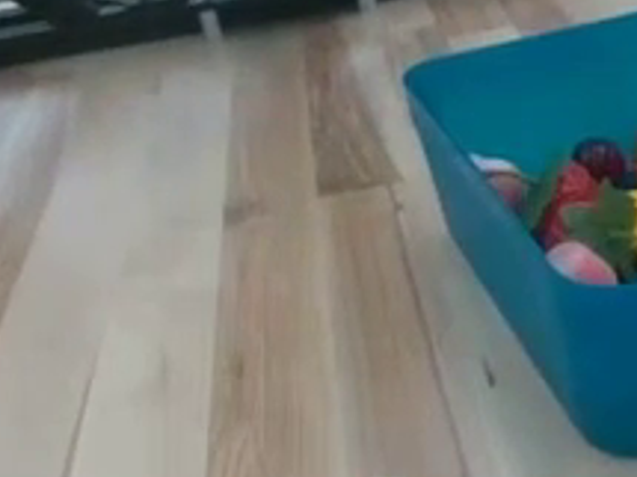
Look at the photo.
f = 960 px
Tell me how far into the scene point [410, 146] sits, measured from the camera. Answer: 48.4 cm.
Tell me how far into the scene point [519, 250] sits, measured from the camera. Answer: 27.0 cm.
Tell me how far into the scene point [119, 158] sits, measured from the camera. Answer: 54.4 cm.
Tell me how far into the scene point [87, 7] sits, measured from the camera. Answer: 71.9 cm.
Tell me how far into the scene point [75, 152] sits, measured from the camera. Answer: 56.4 cm.
